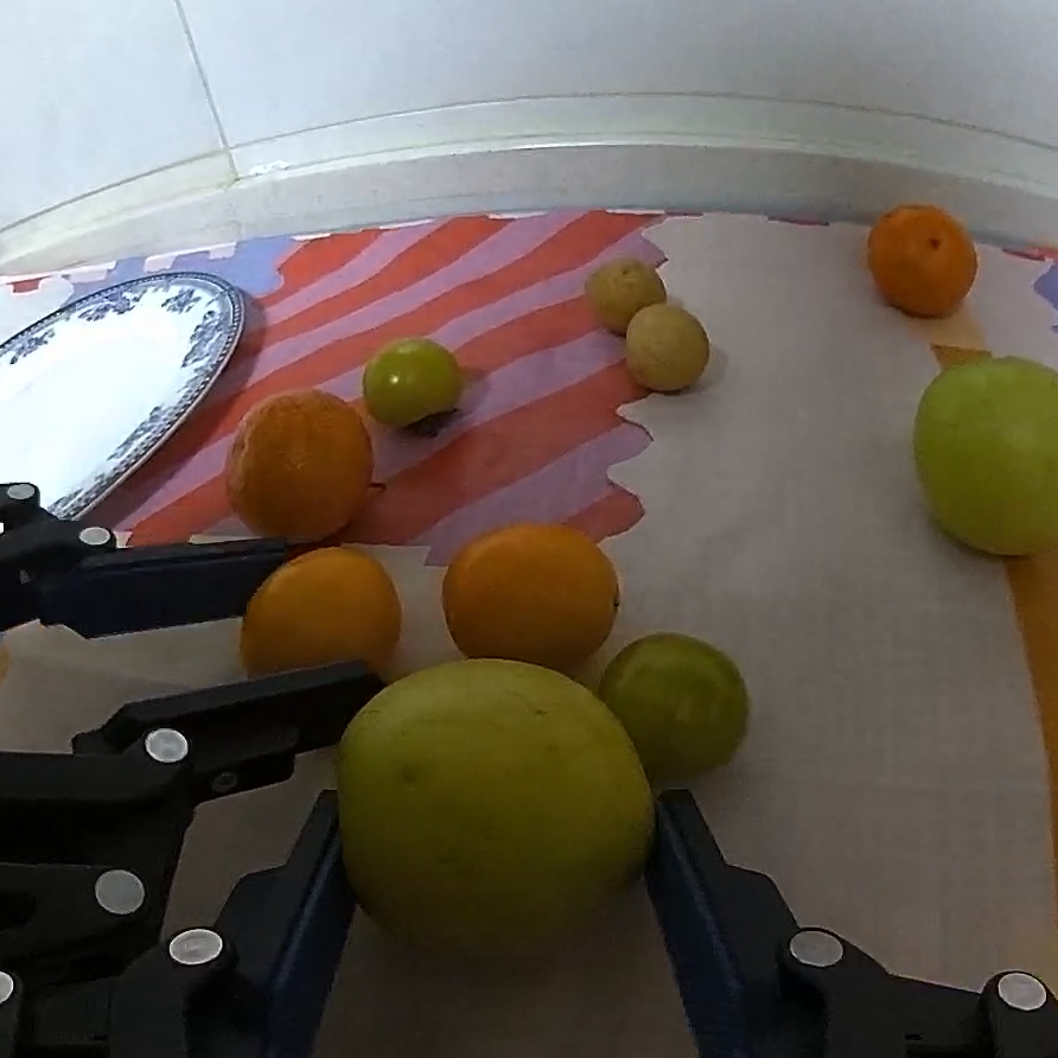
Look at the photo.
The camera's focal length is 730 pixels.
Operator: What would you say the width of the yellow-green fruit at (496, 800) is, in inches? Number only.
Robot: 1.8
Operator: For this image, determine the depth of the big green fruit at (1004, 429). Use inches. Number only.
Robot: 5.2
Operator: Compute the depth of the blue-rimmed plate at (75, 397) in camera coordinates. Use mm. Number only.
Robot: 273
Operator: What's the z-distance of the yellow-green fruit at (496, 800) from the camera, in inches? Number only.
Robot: 3.7
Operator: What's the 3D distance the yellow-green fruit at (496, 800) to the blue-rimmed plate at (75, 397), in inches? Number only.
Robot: 11.3
